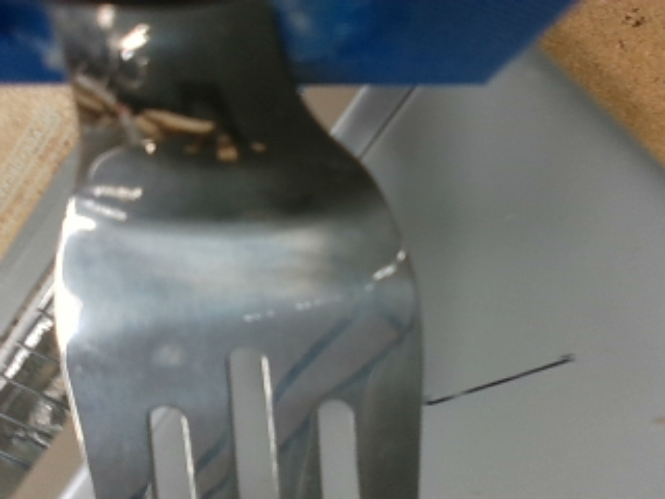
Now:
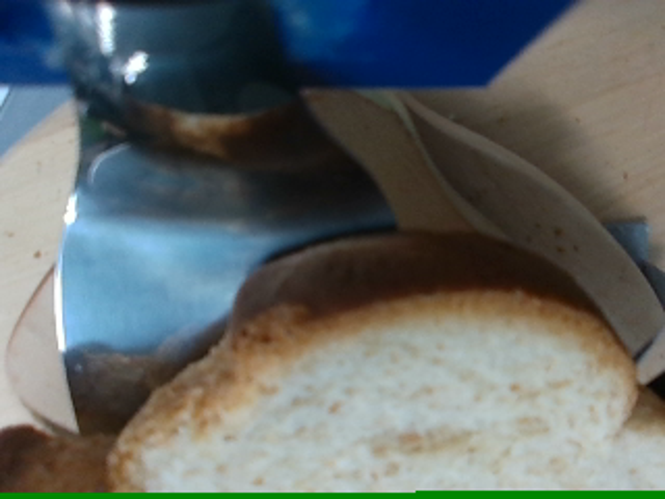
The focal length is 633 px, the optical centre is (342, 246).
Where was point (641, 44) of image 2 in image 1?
out of view
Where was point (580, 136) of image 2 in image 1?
out of view
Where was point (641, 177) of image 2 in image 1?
out of view
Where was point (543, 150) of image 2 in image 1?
out of view
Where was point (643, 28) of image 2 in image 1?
out of view
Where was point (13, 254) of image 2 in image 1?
out of view
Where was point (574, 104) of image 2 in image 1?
out of view
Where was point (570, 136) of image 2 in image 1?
out of view
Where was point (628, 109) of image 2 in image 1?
out of view
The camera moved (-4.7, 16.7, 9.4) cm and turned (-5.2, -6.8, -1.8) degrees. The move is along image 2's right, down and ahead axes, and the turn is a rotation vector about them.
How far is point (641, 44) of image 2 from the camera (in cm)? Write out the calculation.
Match in image 1: out of view, so can't triangulate
Depth by eye ≈ 11.9 cm
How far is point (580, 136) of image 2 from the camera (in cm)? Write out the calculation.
Match in image 1: out of view, so can't triangulate
Depth by eye ≈ 12.7 cm
